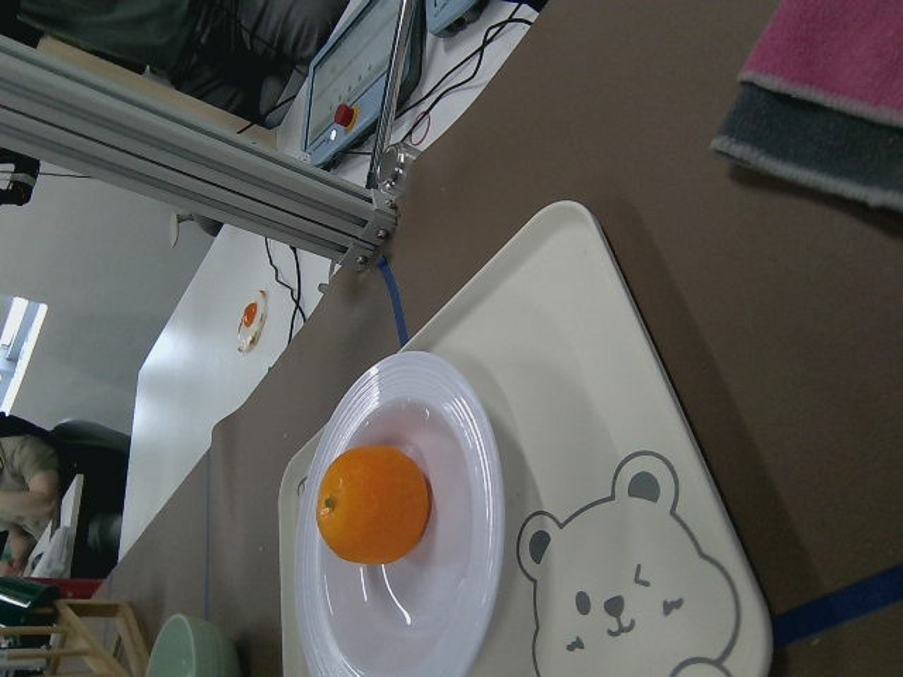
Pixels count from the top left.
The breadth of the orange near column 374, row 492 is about 6.8 cm.
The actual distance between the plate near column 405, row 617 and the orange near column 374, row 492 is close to 8.9 cm.
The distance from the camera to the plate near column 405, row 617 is 41.2 cm.
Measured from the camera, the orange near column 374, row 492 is 38.9 cm away.
